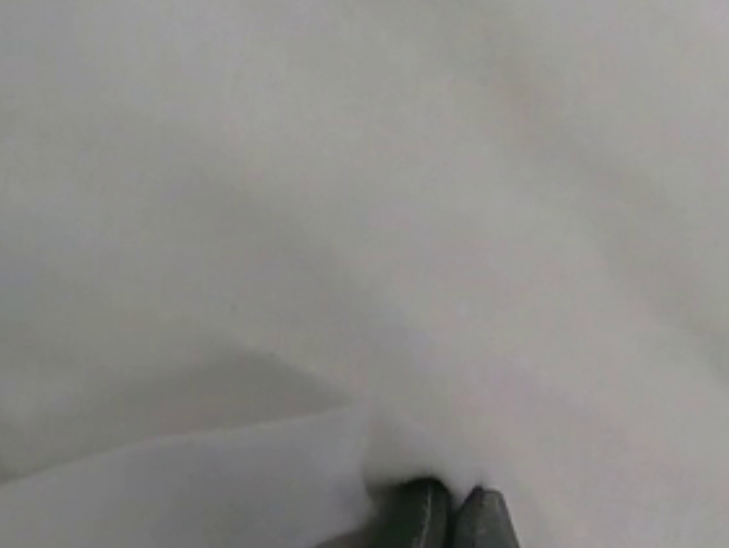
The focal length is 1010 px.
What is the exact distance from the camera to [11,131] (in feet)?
0.533

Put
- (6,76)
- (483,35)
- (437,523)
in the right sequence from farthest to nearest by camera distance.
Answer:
(483,35), (6,76), (437,523)

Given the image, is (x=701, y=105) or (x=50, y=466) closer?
(x=50, y=466)

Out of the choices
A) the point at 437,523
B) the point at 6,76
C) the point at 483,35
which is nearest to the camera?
the point at 437,523

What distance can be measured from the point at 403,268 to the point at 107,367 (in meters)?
0.053

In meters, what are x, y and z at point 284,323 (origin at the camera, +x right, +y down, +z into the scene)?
(-0.013, 0.009, 0.179)

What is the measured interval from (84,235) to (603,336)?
0.098 m

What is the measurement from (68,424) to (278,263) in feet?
0.141

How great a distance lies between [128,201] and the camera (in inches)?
6.64

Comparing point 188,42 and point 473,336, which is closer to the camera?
point 188,42

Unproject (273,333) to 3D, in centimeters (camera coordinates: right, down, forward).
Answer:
(-1.5, 1.1, 17.9)

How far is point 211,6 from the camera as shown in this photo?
6.63 inches

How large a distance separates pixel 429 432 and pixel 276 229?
0.048 metres

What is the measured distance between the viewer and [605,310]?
7.79 inches

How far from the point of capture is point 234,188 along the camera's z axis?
0.173 m

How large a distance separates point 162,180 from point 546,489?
95 mm

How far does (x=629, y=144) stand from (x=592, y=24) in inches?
0.93

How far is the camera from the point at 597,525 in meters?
0.205

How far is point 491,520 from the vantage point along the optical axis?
0.407 feet

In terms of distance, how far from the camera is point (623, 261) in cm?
19.7

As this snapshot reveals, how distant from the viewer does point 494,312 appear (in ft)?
0.625

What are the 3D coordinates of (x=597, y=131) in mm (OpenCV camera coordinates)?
(45, -27, 192)
